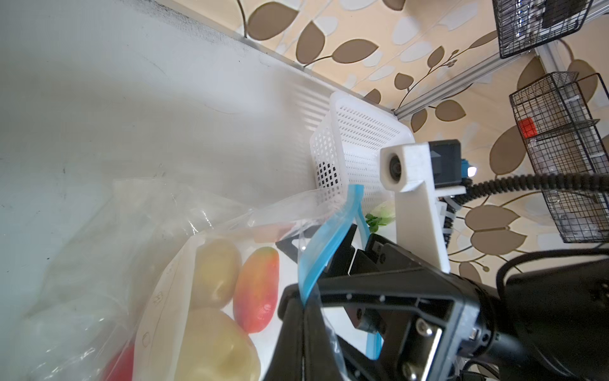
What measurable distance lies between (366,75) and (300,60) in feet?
0.72

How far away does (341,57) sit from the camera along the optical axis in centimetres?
53.9

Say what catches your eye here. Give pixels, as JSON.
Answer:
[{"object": "white label", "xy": [165, 297]}, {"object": "red-yellow fruit", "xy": [257, 290]}, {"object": "zipper", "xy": [316, 251]}]

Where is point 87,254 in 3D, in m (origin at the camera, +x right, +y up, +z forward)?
(-0.207, -0.058, 0.202)

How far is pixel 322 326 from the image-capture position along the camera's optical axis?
0.08m

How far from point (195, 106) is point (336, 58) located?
385 millimetres

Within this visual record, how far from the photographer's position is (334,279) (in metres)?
0.11

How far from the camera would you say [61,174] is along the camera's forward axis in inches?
8.01

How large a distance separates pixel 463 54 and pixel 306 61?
0.48 metres

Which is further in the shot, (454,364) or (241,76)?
(241,76)

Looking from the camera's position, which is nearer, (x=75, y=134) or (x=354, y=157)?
(x=75, y=134)

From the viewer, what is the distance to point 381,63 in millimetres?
586

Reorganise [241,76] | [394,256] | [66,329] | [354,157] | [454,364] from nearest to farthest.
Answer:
[454,364]
[394,256]
[66,329]
[241,76]
[354,157]

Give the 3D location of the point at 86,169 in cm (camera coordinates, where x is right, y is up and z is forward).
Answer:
(-22.2, 2.0, 21.6)

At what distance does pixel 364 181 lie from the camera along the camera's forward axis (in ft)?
1.81

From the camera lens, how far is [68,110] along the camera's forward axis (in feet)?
0.71

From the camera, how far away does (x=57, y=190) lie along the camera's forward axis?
0.653ft

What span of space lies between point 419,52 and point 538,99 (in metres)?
0.30
